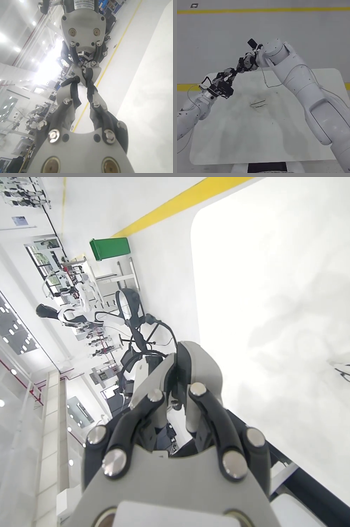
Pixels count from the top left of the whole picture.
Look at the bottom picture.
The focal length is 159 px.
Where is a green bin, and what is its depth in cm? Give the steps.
Position in the image: (109, 248)
Edges: (92, 251), (128, 242)
Apparent span = sqrt((128 - 92)**2 + (251 - 242)**2) = 37 px
Actual span ~ 50.1 cm
Depth = focal length * actual span / apparent span = 159 * 50.1 / 37 = 215.3 cm
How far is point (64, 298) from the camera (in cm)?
622.6
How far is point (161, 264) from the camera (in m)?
1.770
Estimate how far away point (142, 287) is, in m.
2.480
